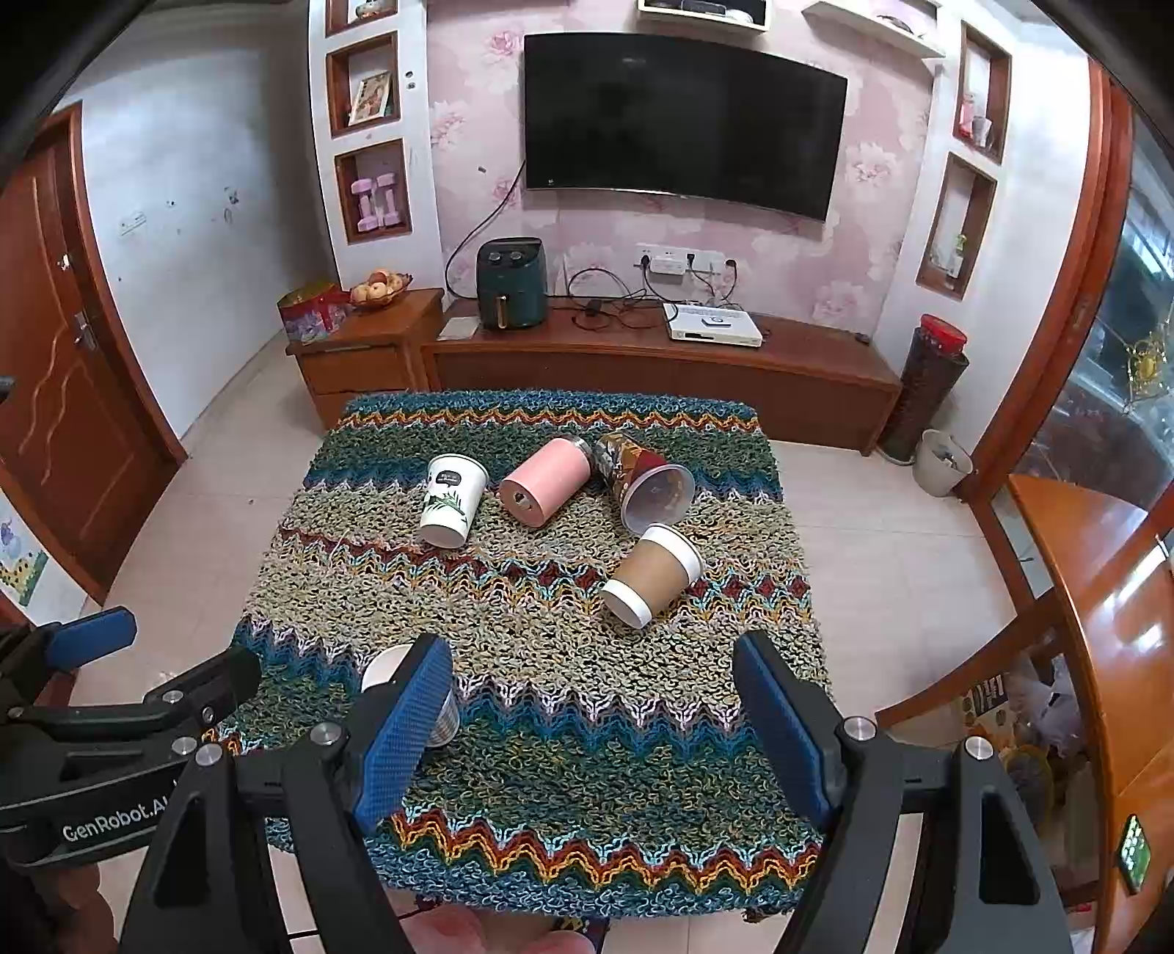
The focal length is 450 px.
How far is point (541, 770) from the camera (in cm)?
34.2
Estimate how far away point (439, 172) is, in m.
1.217
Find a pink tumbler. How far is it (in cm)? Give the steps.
Position in the image: (556, 472)
Edge pixels: (511, 513), (584, 441)
Apparent size = √((584 − 511)² + (513 − 441)²) = 103 px
Actual size ≈ 11.8 cm
Depth = focal length × actual size / apparent size = 450 × 11.8 / 103 = 51.6 cm
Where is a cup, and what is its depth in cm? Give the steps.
Position in the image: (662, 564)
Edge pixels: (626, 556), (676, 598)
Apparent size = √((676 − 626)² + (598 − 556)²) = 65 px
Actual size ≈ 6.0 cm
Depth = focal length × actual size / apparent size = 450 × 6.0 / 65 = 41.5 cm
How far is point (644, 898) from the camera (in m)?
0.268
